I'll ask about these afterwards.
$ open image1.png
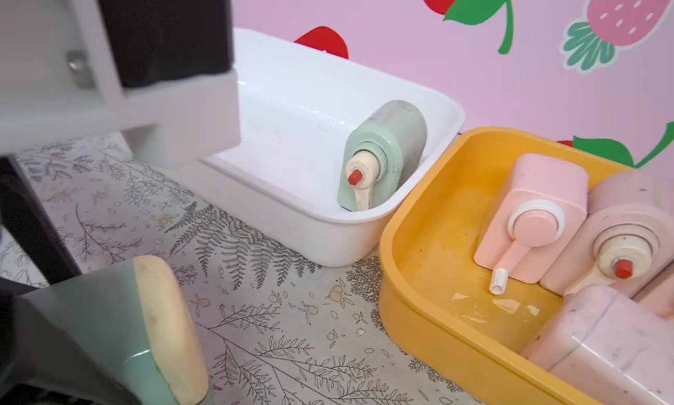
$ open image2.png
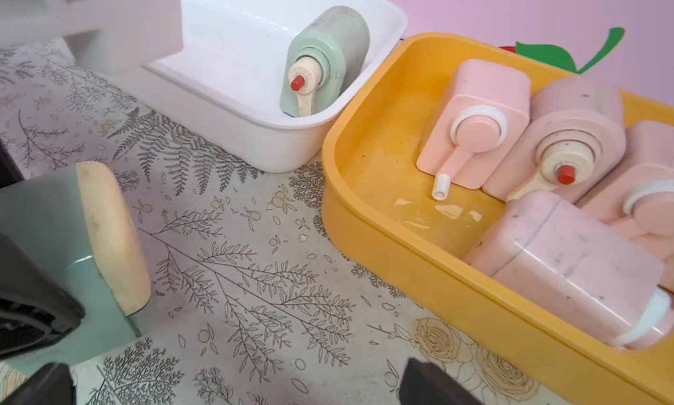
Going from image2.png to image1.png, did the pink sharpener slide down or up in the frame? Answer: down
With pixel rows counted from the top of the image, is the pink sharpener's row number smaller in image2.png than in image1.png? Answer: yes
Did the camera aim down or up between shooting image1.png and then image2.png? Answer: down
